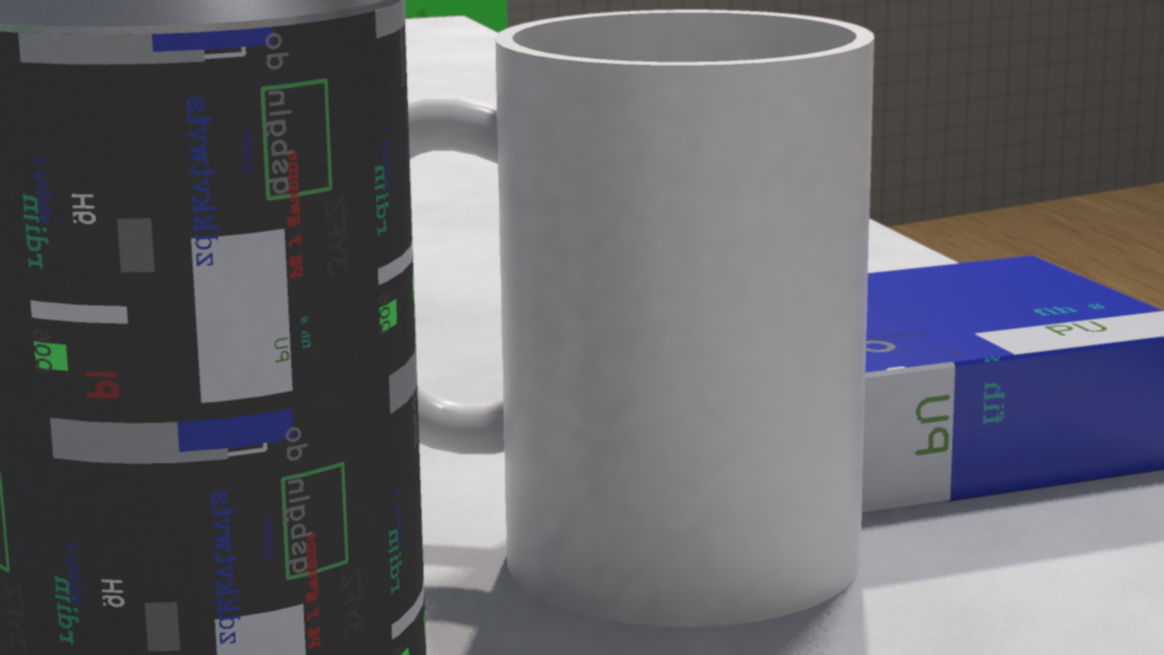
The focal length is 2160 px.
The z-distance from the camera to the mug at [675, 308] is 36.5 centimeters.
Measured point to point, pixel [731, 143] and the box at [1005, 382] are 10.7 centimeters apart.
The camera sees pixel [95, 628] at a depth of 29.4 centimeters.
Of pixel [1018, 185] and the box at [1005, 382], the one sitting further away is pixel [1018, 185].
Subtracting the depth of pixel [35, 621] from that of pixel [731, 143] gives 5.9 centimeters.
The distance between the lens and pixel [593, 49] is 41.2 centimeters.
